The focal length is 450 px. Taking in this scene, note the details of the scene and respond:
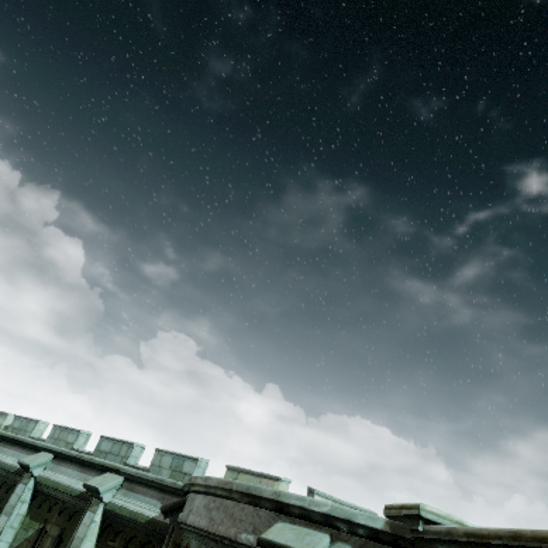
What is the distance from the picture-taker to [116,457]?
18.2m

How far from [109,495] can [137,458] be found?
645 cm

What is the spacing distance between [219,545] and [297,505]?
1.85 metres

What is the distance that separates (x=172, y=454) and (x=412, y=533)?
13069mm

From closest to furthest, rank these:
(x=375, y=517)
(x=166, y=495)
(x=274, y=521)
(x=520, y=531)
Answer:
(x=520, y=531), (x=375, y=517), (x=274, y=521), (x=166, y=495)

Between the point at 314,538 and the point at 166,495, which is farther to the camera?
the point at 166,495

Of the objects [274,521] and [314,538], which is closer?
[314,538]

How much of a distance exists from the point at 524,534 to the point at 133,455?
17002 millimetres

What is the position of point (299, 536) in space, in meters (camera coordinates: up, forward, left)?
(-3.58, 6.00, -0.34)

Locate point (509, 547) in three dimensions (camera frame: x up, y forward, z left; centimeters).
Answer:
(-255, 410, -218)

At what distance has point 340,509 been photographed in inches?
238

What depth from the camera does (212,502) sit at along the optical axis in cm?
769

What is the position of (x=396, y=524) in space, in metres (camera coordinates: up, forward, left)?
(-3.26, 5.72, -1.58)

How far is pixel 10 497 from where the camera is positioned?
13842 millimetres

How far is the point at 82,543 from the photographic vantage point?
11.4m

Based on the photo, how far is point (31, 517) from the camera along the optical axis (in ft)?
44.2

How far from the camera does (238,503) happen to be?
23.4 ft

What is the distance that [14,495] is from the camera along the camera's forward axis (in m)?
13.9

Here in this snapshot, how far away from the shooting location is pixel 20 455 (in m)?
15.5

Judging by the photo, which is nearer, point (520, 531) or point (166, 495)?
point (520, 531)

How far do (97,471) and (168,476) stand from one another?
3756mm

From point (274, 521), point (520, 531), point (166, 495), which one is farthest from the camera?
point (166, 495)

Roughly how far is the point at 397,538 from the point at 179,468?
12.4m
